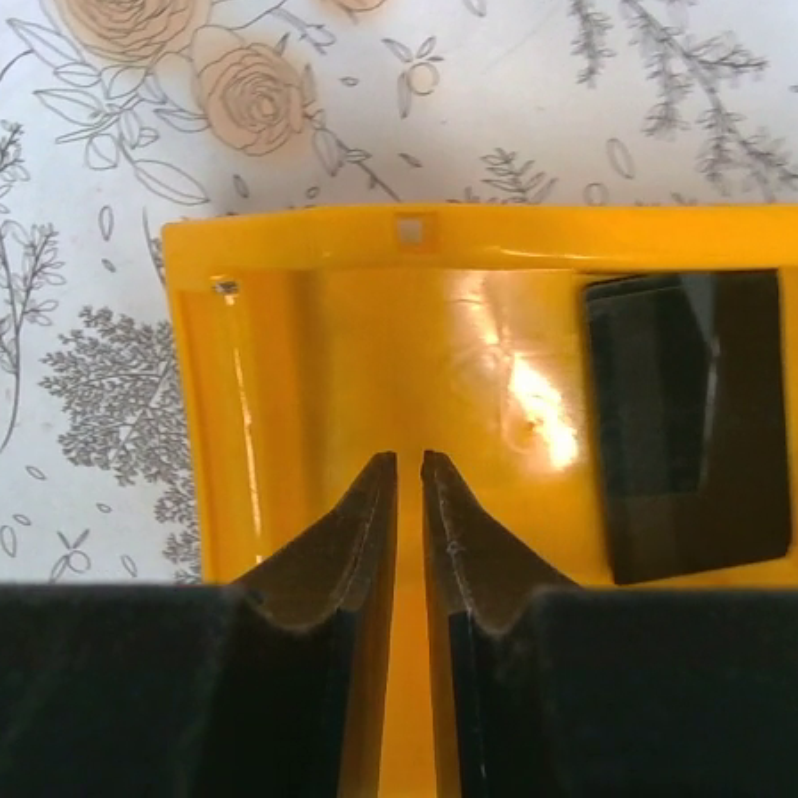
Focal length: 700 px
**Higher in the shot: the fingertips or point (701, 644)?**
the fingertips

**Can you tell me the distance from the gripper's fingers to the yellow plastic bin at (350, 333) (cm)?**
5.2

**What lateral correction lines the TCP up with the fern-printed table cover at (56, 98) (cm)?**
9.1 left

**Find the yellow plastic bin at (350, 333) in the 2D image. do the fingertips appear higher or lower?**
lower

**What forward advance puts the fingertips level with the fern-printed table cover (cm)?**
8.8

